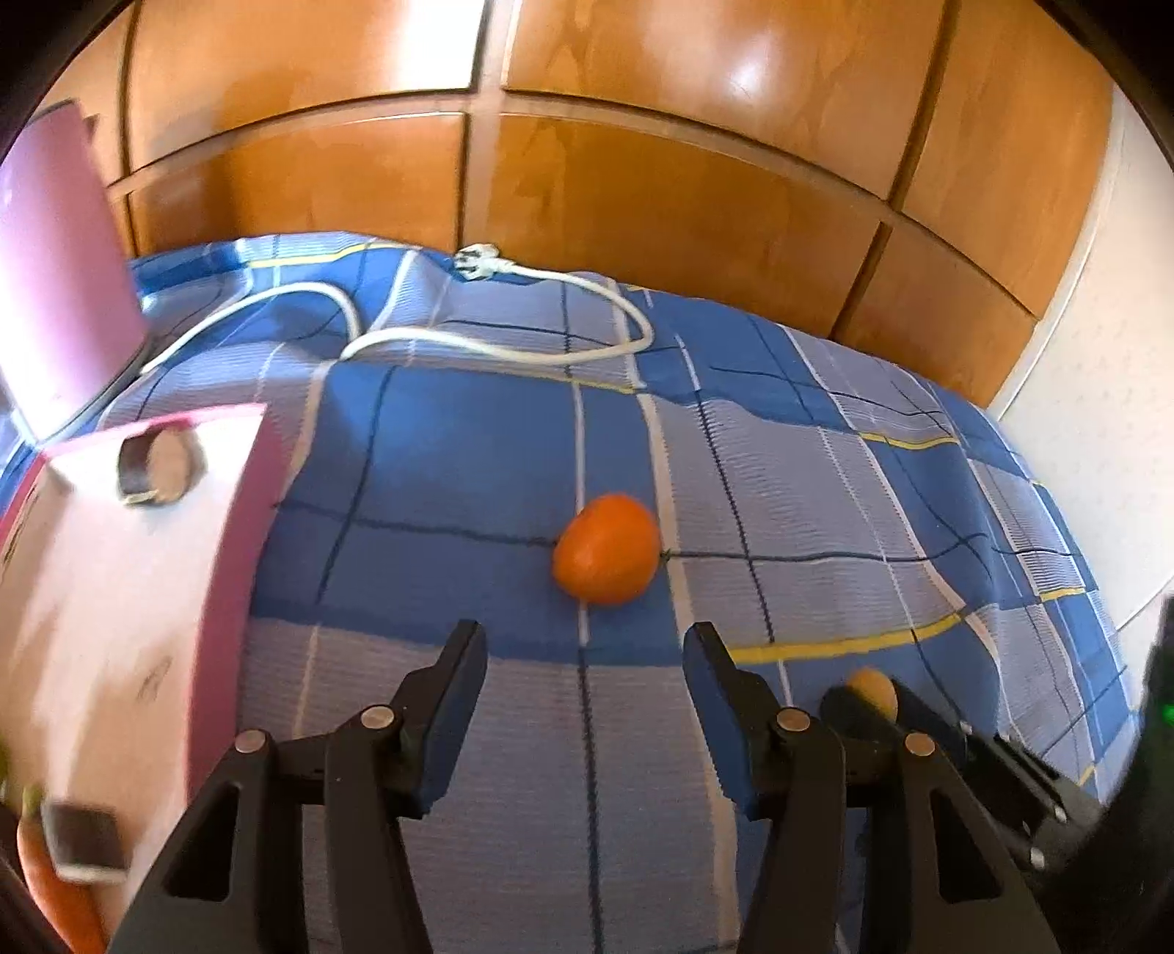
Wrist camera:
Before the grasp: does the orange seen at [609, 551] fit within a 7 centimetres grip aperture?

Yes

Find the real distance, not the image one, between the blue checked bedcover seen at [845, 514] and the orange seen at [609, 551]. Use centimetres. Number only.

15.8

depth check: the blue checked bedcover vs the orange seen at [609, 551], which is farther

blue checked bedcover

